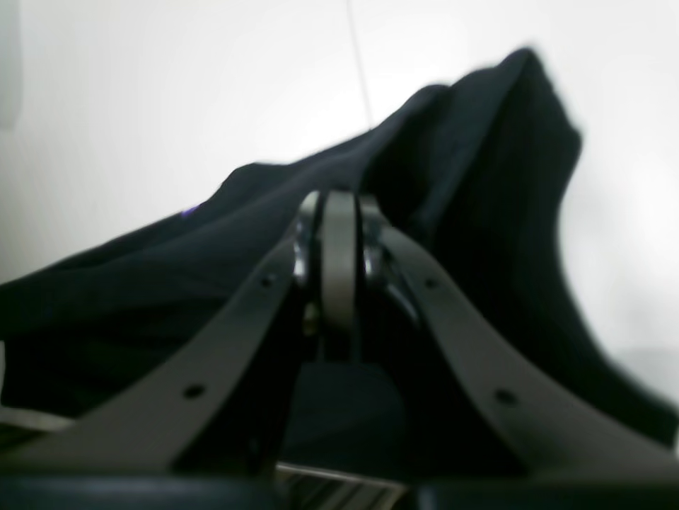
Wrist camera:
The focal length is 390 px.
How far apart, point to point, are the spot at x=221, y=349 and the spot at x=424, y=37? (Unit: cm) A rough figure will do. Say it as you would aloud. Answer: twenty-two centimetres
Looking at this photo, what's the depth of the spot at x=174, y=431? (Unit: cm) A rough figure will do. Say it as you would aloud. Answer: five centimetres
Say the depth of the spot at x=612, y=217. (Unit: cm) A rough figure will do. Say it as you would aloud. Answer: eighteen centimetres
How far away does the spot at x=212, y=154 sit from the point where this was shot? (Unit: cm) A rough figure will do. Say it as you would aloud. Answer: thirty-one centimetres
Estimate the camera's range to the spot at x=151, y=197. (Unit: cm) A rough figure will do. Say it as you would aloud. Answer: thirty-six centimetres
